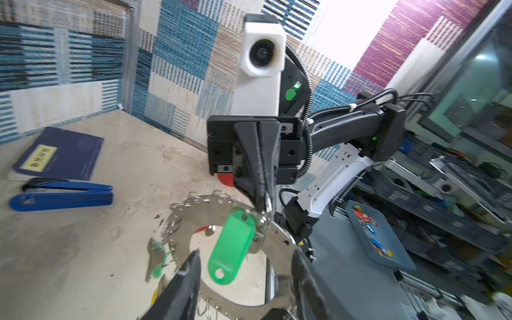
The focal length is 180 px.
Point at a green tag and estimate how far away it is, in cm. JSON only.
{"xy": [239, 230], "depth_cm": 12.2}
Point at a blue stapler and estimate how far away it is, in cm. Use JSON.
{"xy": [47, 194], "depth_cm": 35.6}
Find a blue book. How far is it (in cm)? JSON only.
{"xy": [61, 156], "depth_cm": 45.7}
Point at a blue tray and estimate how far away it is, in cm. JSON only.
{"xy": [400, 261], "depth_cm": 70.8}
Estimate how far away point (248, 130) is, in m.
0.162
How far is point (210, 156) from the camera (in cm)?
19.7
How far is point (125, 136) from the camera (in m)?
0.639
